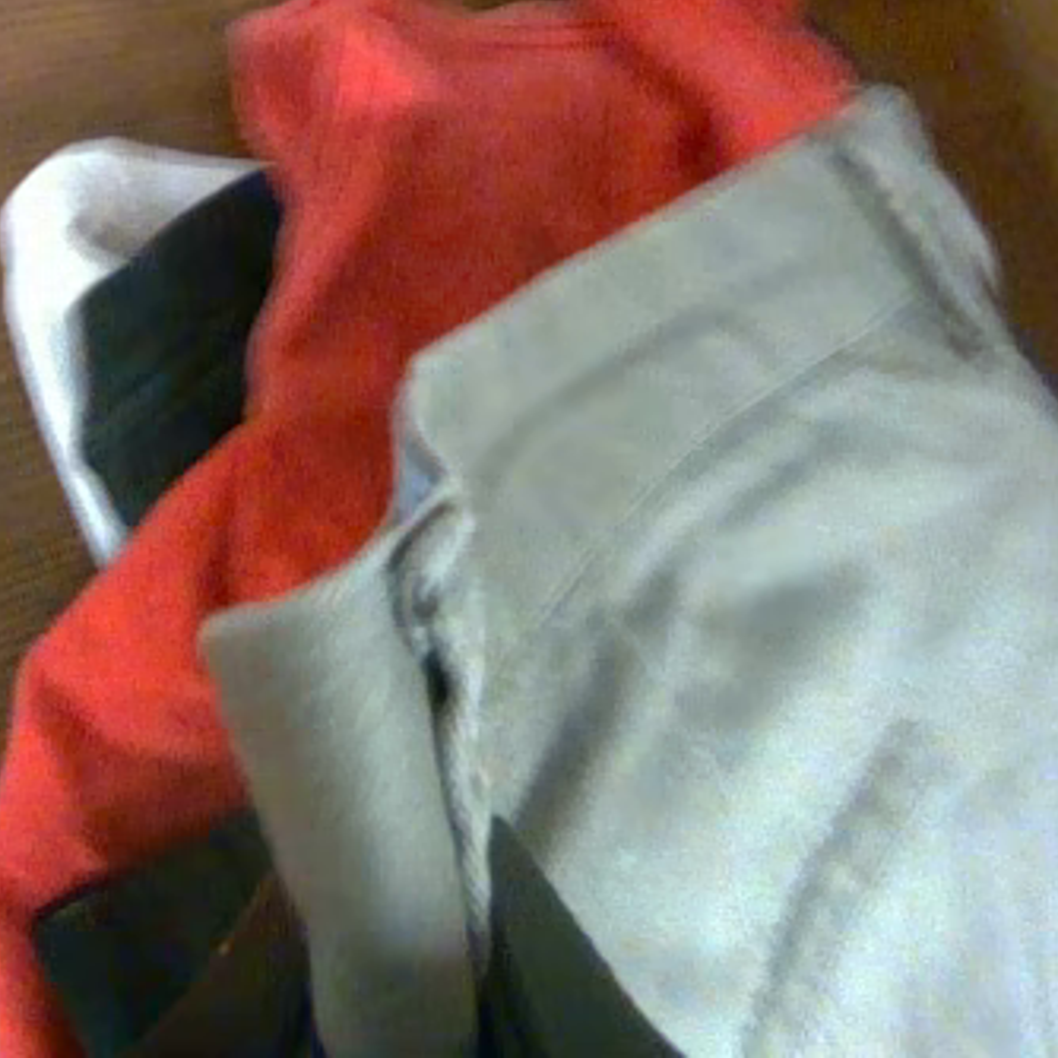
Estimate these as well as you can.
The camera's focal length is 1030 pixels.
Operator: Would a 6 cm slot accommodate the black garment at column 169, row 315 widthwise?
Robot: yes
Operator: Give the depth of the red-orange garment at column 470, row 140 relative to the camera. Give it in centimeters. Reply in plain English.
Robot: Estimated at 19.9 cm.
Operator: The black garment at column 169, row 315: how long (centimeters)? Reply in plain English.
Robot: It's 5.1 cm long.
